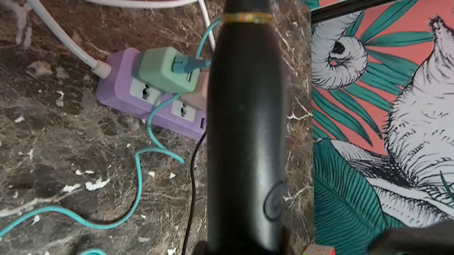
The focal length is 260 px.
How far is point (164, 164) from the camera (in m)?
0.298
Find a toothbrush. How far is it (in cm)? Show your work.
Position in the image: (247, 130)
Endpoints: (207, 112), (285, 114)
Size in the image = sqrt((285 - 207)^2 + (114 - 112)^2) = 78 px
Physical size ≈ 2.1 cm
Distance = focal length * physical size / size in the image = 260 * 2.1 / 78 = 7.0 cm
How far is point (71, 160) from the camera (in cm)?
22.0
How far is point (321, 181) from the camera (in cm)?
74.2
